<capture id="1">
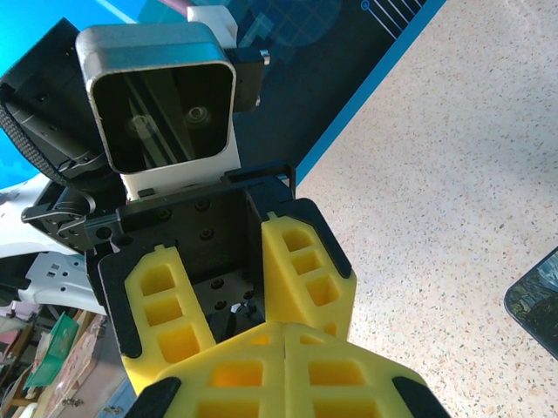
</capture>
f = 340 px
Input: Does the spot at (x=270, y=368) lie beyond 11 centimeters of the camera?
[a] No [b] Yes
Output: a
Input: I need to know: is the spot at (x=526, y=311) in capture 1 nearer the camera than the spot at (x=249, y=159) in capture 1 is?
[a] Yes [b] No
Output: a
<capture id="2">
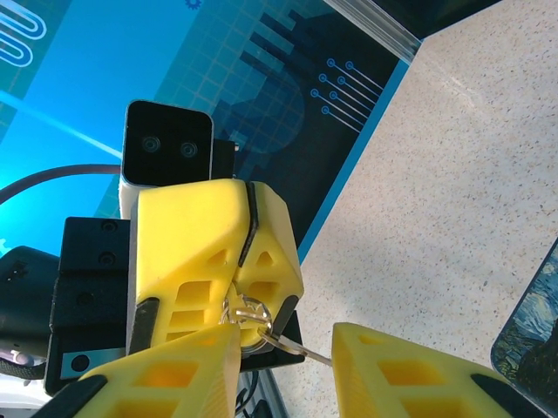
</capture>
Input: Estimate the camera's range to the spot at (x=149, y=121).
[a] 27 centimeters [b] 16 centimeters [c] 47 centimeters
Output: b
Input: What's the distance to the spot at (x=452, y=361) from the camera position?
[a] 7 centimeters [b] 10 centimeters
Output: a
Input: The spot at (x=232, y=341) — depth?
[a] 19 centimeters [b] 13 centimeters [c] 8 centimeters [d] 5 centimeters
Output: c
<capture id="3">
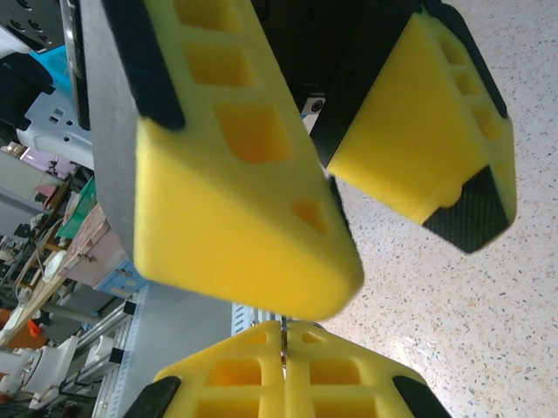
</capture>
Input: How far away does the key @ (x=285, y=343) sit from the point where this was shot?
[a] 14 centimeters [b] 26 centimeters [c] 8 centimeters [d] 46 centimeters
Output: c
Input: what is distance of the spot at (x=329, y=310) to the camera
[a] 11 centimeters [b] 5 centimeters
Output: b
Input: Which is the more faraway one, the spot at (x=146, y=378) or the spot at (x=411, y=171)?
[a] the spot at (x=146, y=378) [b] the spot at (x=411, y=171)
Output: a
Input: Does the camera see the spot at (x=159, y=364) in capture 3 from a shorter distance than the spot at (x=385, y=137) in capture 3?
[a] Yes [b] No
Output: b
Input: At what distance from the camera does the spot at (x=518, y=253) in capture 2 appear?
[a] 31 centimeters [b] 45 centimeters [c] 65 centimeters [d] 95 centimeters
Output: a
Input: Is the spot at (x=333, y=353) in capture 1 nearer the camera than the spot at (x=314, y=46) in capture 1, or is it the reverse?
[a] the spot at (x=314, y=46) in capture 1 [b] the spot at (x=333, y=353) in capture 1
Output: b
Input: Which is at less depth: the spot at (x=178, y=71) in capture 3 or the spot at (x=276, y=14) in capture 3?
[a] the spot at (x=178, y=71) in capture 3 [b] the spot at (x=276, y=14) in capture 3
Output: a
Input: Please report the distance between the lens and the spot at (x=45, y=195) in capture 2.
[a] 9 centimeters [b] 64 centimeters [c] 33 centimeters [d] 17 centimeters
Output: b
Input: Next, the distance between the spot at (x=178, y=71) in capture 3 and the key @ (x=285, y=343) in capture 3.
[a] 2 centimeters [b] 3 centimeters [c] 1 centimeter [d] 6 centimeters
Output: d
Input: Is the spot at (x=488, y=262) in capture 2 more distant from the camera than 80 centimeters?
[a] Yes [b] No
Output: b
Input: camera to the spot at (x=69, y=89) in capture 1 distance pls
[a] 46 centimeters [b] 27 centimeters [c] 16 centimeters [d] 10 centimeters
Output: c
